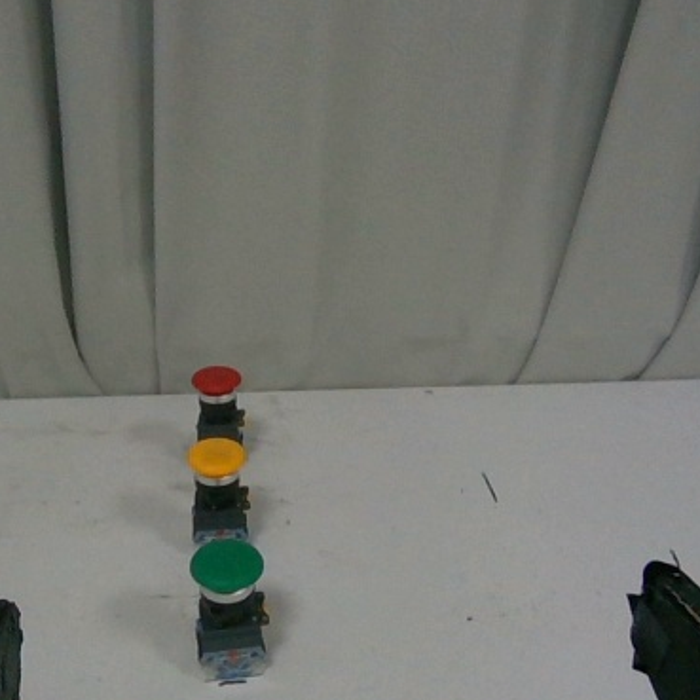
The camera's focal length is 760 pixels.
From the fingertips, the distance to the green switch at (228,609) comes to 30 centimeters.
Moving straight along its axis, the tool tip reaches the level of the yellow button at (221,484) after 32 centimeters.
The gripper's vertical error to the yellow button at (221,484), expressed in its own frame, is 20 centimeters down.
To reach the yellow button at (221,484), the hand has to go left.
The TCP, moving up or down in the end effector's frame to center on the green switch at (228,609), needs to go 20 centimeters down.
